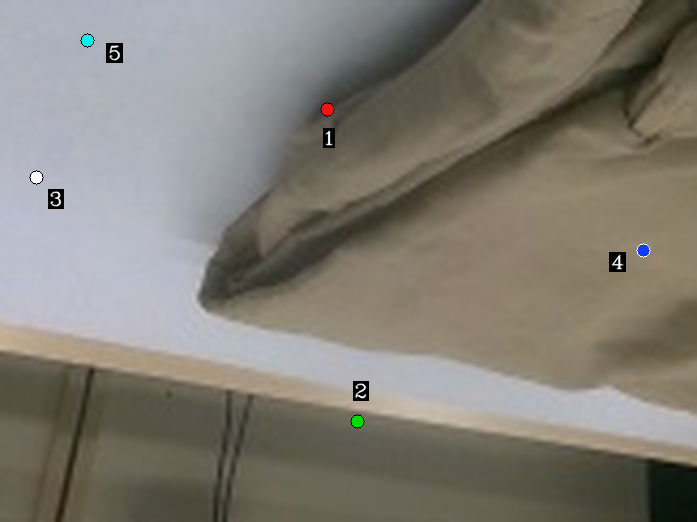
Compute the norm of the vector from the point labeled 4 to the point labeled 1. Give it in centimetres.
10.7 centimeters
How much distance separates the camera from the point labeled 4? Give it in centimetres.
28.2 centimeters
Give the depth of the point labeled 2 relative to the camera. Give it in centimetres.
165.0 centimeters
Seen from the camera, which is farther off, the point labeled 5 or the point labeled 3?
the point labeled 3
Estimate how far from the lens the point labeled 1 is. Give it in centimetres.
26.1 centimeters
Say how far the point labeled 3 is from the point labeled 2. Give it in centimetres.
137.9 centimeters
